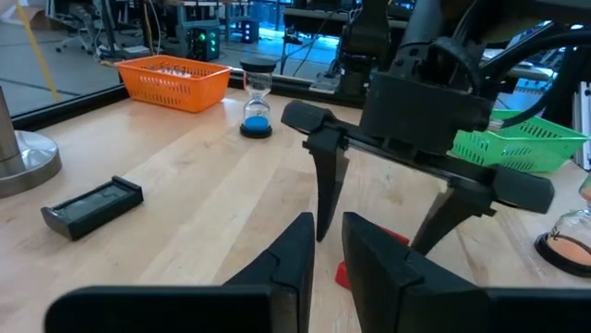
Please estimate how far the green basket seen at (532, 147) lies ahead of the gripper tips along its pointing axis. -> 26.2 centimetres.
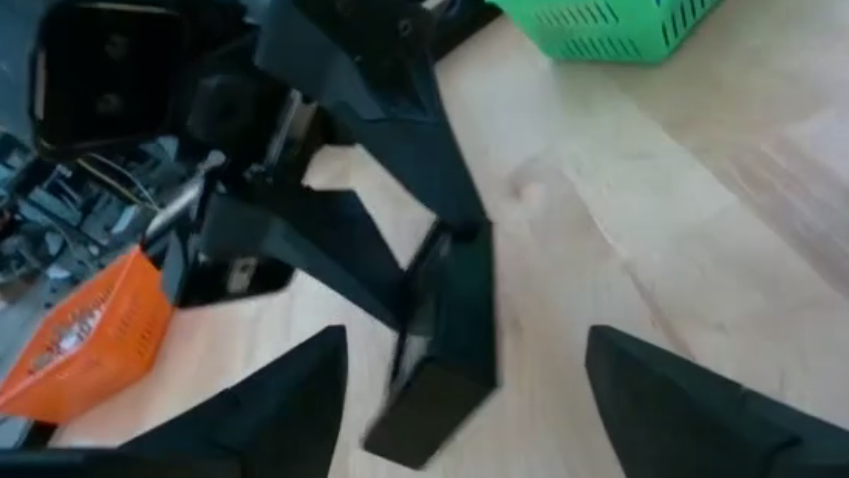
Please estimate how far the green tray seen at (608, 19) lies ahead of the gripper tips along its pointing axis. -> 17.3 centimetres.
